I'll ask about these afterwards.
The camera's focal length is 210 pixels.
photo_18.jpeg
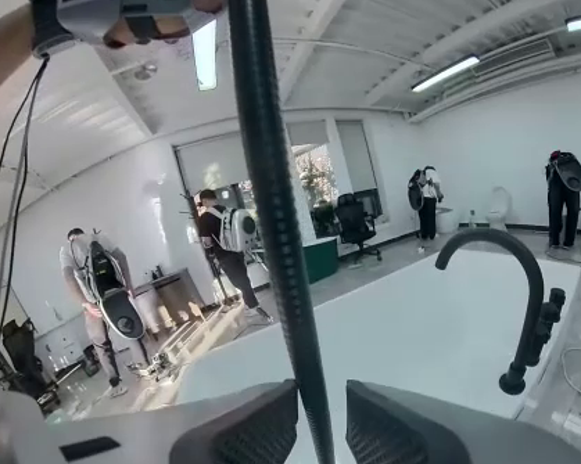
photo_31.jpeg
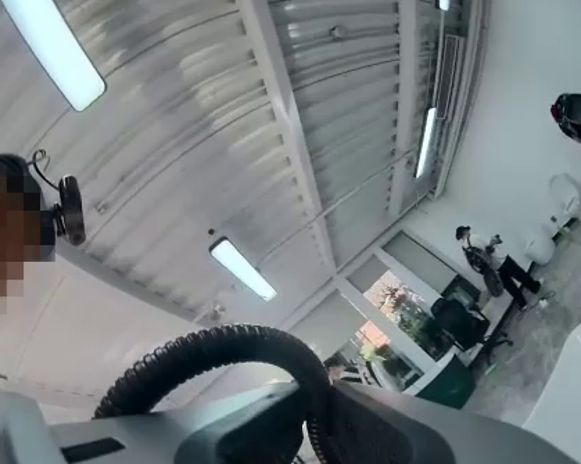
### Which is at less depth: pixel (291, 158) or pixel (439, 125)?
Pixel (291, 158).

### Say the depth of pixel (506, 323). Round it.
2.0 m.

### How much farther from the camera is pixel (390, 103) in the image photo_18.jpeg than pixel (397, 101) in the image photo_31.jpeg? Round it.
1.3 m.

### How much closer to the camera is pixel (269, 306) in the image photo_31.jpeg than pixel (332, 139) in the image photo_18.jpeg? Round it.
0.6 m.

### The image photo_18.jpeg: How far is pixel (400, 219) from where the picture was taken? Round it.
4.1 m.

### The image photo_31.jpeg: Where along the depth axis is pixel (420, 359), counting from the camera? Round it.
2.4 m.

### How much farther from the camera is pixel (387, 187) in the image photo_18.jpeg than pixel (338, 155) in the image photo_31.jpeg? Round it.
1.6 m.

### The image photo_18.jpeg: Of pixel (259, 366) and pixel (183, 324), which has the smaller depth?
Pixel (259, 366).

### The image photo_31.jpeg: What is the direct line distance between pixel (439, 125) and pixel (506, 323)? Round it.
3.4 m.

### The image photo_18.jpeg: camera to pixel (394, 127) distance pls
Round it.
4.1 m.

